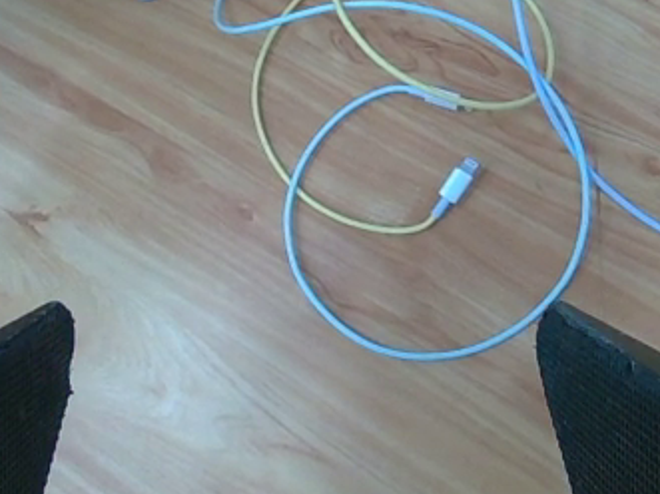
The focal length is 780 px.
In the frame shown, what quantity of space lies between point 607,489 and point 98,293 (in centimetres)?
29.1

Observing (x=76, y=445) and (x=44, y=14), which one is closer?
(x=76, y=445)

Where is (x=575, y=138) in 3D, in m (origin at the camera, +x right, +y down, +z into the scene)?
(0.102, -0.045, 0.321)

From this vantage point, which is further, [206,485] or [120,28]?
[120,28]

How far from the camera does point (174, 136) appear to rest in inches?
14.85

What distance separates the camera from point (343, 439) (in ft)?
1.089

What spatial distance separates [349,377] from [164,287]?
0.097 meters

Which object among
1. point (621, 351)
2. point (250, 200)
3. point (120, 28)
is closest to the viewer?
point (621, 351)

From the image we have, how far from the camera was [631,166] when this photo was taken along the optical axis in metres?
0.336

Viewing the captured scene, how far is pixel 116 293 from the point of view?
36.5 centimetres

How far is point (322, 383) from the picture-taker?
1.111 feet

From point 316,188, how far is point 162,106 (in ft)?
0.299

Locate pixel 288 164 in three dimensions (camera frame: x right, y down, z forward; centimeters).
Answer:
(-2.0, -3.9, 36.3)

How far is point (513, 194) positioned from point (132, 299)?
18.1cm

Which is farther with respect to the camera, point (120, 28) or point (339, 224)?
point (120, 28)

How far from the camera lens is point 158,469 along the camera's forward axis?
343 mm

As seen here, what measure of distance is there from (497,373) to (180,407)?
14.0 cm

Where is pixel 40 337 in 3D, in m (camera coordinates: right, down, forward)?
(-0.049, 0.015, 0.129)

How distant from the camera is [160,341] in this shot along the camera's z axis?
356 millimetres

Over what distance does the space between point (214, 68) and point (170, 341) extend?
5.35 inches

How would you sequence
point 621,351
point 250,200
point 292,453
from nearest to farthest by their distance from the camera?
1. point 621,351
2. point 292,453
3. point 250,200

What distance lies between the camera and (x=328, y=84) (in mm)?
369

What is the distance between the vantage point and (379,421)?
33.1 centimetres
